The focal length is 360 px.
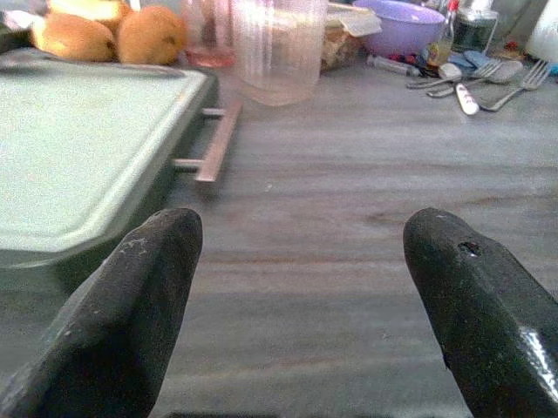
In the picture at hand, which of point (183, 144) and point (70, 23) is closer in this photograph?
point (183, 144)

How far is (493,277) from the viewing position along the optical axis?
6.6 centimetres

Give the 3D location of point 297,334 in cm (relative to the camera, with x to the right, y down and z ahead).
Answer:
(0.7, 5.3, 14.7)

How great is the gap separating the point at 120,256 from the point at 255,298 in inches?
3.93

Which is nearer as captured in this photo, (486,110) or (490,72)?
(486,110)

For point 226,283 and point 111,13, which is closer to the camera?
point 226,283

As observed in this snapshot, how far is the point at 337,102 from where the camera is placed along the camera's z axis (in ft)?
1.225

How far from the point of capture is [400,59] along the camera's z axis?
0.494m

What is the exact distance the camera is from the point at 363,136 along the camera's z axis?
0.308 meters

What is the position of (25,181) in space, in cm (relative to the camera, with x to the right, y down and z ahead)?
(-13.7, -1.4, 18.8)

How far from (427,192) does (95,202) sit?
0.667 feet

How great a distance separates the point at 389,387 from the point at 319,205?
114 millimetres

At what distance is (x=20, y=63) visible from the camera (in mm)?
348

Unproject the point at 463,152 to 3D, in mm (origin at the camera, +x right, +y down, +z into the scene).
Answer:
(151, -46, 294)

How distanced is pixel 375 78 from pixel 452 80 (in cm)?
10.3

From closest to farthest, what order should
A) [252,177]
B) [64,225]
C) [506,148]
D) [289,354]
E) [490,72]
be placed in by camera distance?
[289,354] < [64,225] < [252,177] < [506,148] < [490,72]

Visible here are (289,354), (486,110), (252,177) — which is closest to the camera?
(289,354)

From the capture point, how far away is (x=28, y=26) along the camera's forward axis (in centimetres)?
43.7

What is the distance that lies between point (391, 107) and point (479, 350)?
34.1 centimetres

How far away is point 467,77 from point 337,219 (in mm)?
382

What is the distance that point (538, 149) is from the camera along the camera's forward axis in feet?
1.007

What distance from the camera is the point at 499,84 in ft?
1.511

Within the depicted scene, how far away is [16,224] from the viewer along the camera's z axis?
160 mm
